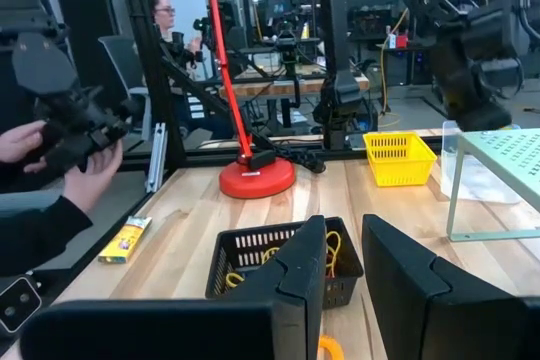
What's the left-right separation from the fingertips to the black basket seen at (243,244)? [cm]
left 10.4 centimetres
How much further along its pointing direction must the tool tip go to reach the level of the black basket? [cm]
25.5 centimetres
